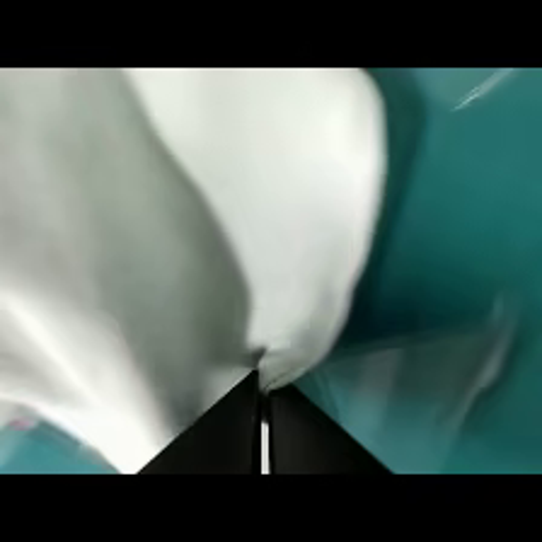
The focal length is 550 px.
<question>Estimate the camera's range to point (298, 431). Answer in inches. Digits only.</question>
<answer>4.8</answer>
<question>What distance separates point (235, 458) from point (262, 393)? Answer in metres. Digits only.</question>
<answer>0.037</answer>
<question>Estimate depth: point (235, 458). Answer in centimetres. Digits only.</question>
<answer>11.4</answer>
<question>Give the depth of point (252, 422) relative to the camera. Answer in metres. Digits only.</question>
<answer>0.134</answer>
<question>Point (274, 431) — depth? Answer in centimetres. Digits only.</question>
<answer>13.3</answer>
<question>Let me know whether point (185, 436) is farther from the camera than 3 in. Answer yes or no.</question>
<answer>Yes</answer>
